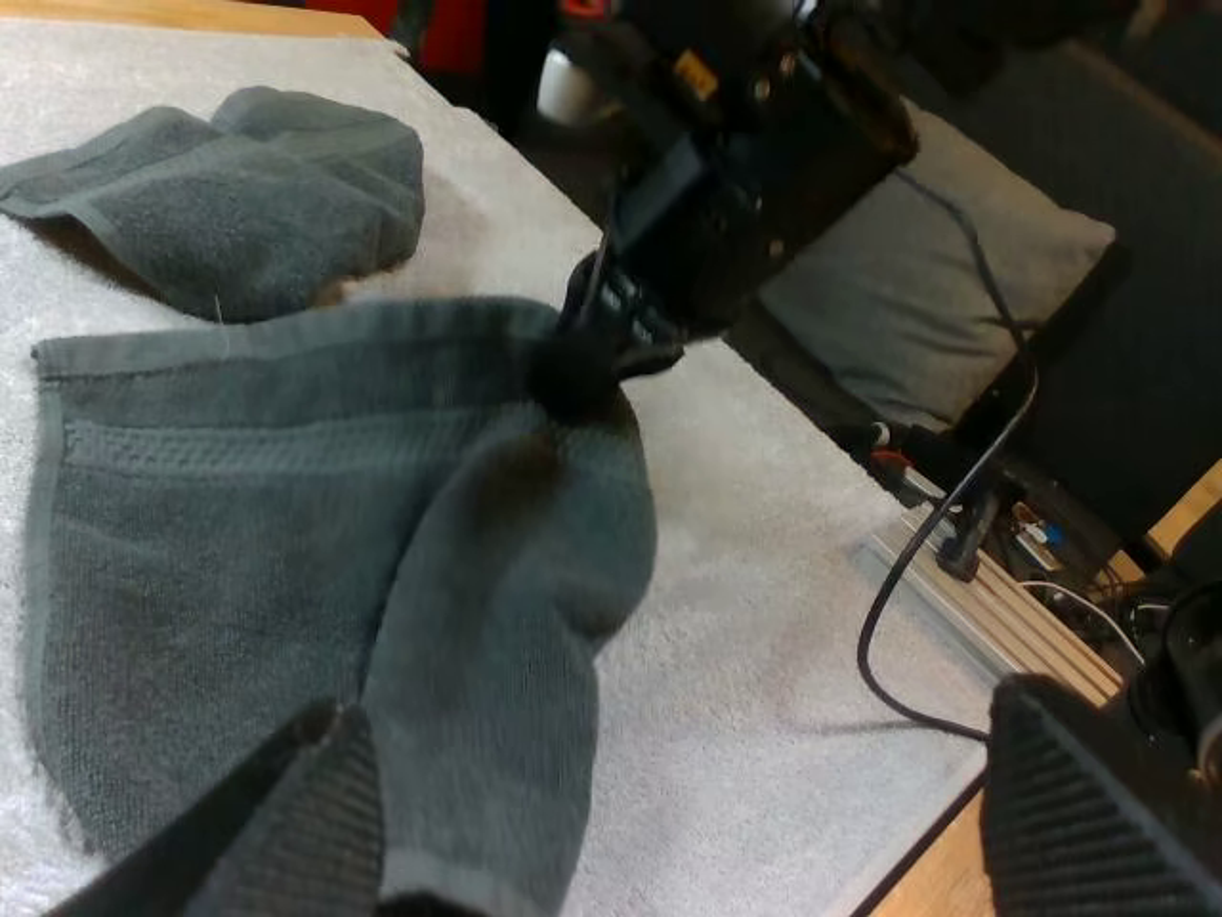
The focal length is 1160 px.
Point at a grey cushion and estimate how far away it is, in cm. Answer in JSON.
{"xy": [884, 300], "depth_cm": 127.2}
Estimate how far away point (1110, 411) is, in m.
1.233
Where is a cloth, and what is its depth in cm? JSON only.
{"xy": [264, 205], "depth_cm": 55.6}
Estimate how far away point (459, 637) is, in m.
0.419
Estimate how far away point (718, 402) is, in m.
0.684
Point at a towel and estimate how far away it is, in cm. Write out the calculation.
Position in the image: (294, 511)
Opposite edges: (29, 584), (628, 614)
Apparent size = √((628 - 29)² + (614 - 584)²) = 600 px
Actual size ≈ 21.3 cm
Depth = focal length × actual size / apparent size = 1160 × 21.3 / 600 = 41.2 cm
